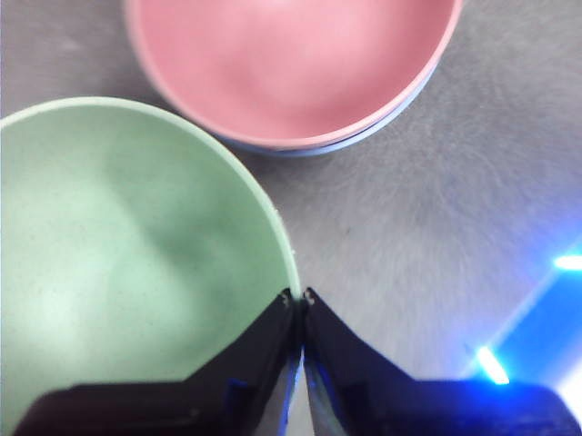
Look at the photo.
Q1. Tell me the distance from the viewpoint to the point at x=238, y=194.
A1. around 15.3 centimetres

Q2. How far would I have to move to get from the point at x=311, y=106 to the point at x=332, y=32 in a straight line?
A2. around 5.5 centimetres

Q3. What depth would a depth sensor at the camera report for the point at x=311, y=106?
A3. around 26.0 centimetres

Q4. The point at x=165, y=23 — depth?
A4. around 21.6 centimetres

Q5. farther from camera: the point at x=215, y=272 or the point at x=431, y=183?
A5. the point at x=431, y=183

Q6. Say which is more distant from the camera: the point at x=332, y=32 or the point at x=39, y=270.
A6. the point at x=332, y=32

